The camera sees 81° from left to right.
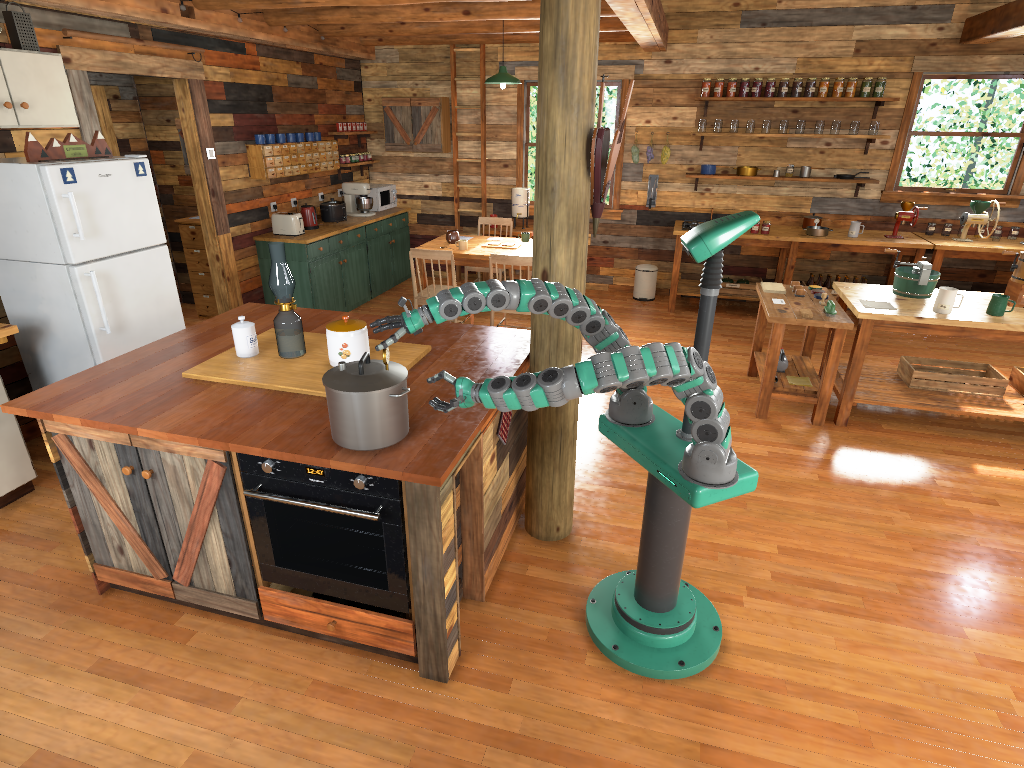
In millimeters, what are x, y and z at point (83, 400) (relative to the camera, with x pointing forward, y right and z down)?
(2196, -1564, 60)

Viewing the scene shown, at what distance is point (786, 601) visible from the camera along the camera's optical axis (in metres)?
2.583

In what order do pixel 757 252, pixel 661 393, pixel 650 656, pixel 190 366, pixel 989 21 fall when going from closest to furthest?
pixel 650 656 < pixel 190 366 < pixel 661 393 < pixel 989 21 < pixel 757 252

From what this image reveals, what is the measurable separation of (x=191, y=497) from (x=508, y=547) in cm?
139.6

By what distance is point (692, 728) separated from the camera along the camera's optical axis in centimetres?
204.2

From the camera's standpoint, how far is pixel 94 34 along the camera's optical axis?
3.784m

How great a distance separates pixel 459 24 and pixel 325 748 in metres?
5.631

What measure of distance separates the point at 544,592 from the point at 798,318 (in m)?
2.439

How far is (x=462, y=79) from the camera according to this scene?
659.1 centimetres

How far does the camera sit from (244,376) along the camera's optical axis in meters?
2.355

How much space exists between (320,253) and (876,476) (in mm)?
4803

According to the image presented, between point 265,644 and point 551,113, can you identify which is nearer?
point 551,113

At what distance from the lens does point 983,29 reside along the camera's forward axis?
16.282 ft

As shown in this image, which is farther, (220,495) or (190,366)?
(190,366)

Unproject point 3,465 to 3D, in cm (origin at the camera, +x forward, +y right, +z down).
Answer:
(305.1, -257.8, 41.3)

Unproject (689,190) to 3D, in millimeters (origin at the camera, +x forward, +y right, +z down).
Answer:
(6491, 1914, -2087)

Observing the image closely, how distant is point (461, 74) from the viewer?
6.658 meters

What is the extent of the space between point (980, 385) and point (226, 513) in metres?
4.749

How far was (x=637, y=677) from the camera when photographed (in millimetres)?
2226

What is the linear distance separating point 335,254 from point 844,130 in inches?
202.26

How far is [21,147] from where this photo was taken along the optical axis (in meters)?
3.527

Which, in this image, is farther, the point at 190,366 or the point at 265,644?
the point at 190,366

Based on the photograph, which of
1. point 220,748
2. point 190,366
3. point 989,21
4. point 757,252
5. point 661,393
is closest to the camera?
point 220,748
